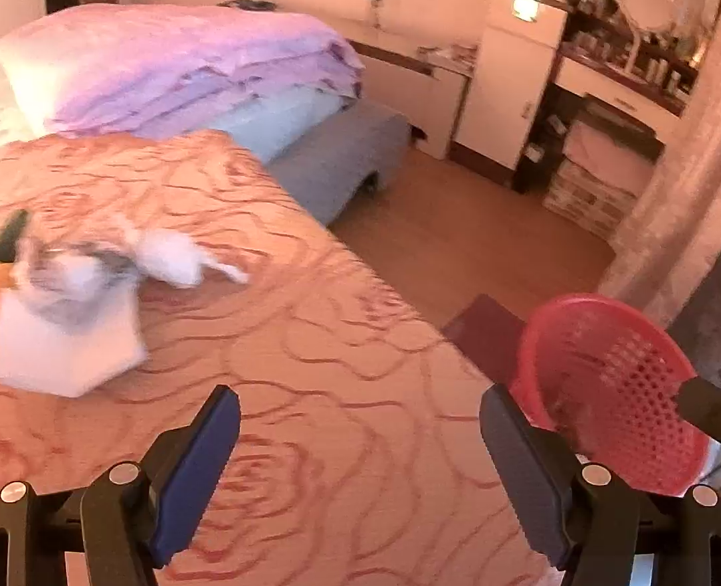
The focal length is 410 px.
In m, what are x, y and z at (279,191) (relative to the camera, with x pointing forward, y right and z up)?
(0.304, -0.062, 0.077)

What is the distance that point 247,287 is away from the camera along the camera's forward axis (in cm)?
23.2

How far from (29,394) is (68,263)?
0.07m

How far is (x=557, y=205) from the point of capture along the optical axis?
1.48 meters

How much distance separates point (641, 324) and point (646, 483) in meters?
0.15

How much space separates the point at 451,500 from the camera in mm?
163

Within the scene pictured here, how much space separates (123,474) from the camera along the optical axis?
0.226 feet

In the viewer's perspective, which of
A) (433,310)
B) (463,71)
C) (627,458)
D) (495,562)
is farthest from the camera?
(463,71)

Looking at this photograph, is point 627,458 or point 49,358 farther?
point 627,458

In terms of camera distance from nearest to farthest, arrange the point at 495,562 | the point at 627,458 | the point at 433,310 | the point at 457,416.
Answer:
the point at 495,562
the point at 457,416
the point at 627,458
the point at 433,310

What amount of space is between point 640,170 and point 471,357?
1291 mm

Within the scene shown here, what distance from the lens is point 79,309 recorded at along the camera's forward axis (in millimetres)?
172

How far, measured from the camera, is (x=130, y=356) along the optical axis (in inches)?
6.52

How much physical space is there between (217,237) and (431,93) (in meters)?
1.50

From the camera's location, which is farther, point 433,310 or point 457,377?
point 433,310

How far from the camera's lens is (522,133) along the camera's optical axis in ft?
4.57

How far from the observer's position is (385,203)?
1.36 metres

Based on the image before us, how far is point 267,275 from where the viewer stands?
239 mm

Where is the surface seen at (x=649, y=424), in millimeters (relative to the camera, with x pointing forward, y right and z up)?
(321, 286, -131)

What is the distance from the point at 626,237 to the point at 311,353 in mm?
1350

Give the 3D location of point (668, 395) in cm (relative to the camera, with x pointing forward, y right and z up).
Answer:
(30.7, 29.7, -9.9)

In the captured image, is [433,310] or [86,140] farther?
[433,310]

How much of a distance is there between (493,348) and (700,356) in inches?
28.39
